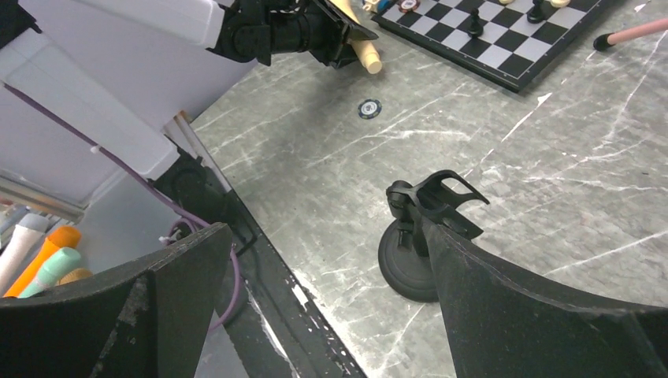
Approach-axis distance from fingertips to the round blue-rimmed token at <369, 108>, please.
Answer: 382 mm
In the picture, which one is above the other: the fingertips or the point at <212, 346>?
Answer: the fingertips
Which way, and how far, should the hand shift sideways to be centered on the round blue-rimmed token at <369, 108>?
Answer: 53 mm to the right
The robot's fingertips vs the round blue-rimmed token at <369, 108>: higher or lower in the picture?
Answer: lower
